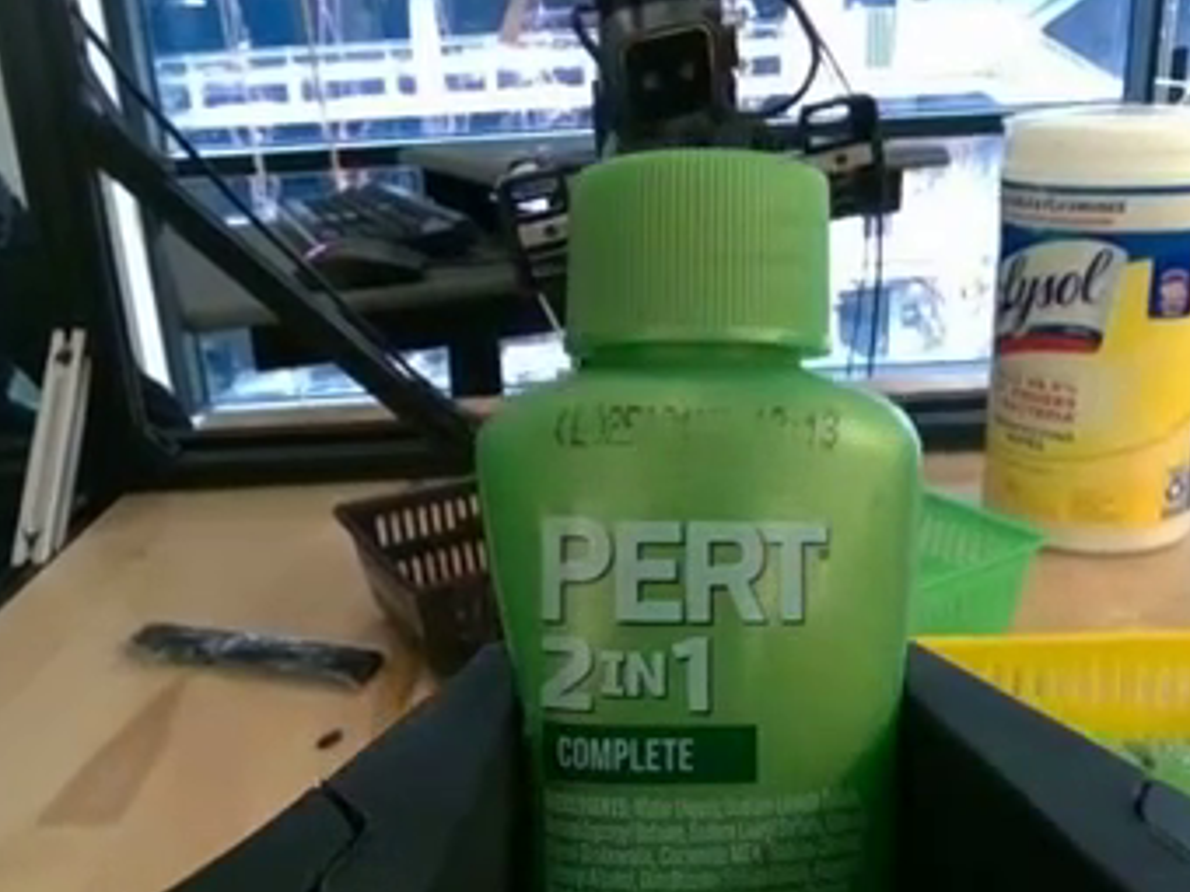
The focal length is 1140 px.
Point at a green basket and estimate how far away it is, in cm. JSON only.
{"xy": [974, 543], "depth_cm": 48.1}
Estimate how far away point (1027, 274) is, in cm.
54.5
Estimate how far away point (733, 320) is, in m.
0.089
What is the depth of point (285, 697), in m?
0.477
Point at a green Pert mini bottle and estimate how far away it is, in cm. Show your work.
Position in the image: (701, 484)
Edge pixels: (509, 633), (904, 633)
Size in pixels = 904 - 509 = 395 px
Real size: about 3.1 cm
Depth = focal length * real size / size in pixels = 1140 * 3.1 / 395 = 8.9 cm
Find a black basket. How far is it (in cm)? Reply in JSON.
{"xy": [421, 540], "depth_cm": 55.5}
